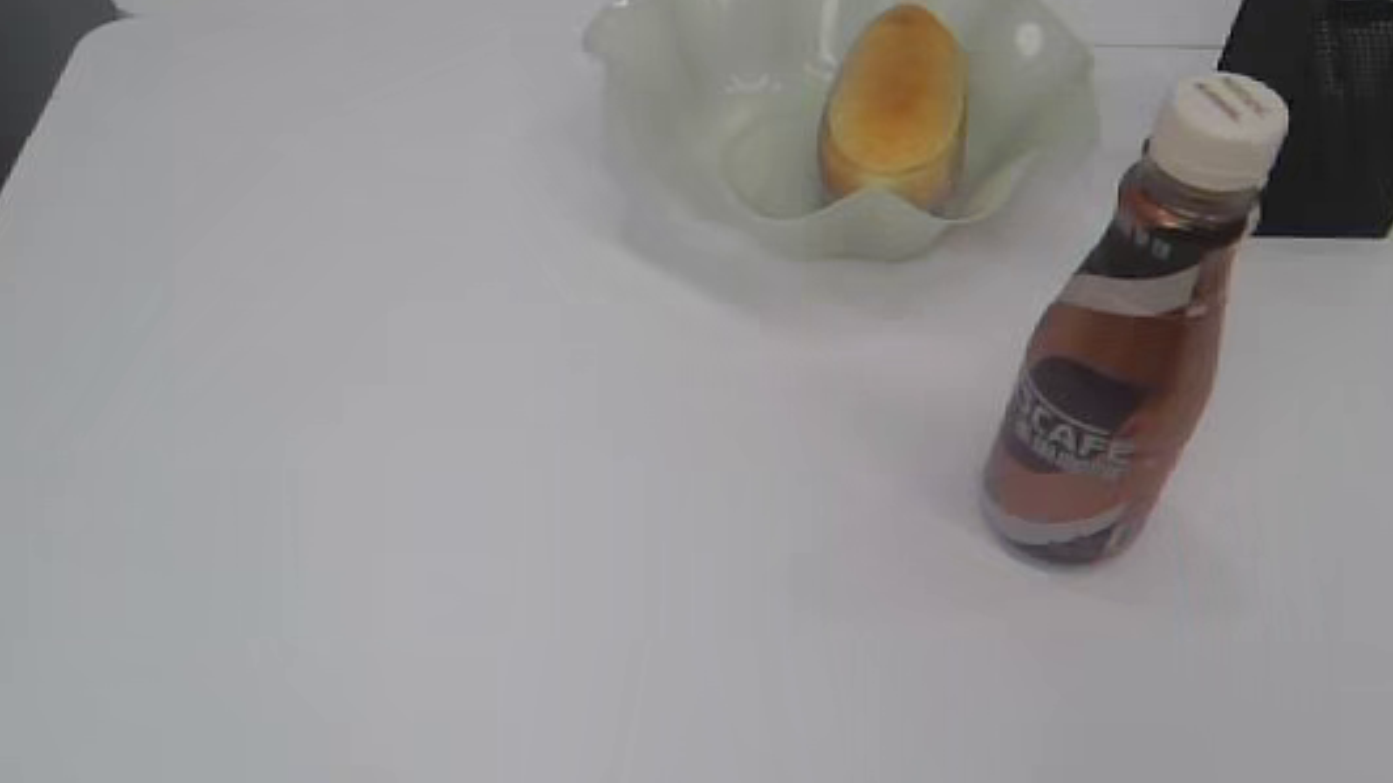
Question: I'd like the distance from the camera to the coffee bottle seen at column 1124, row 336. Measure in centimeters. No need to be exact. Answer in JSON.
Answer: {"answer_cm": 37}

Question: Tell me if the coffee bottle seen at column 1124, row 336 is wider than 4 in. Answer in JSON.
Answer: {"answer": false}

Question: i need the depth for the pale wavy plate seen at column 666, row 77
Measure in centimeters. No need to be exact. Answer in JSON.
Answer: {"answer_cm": 55}

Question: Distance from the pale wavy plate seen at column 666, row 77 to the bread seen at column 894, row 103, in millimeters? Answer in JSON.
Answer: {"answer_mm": 108}

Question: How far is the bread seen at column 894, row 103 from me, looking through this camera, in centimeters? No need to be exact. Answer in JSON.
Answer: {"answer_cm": 50}

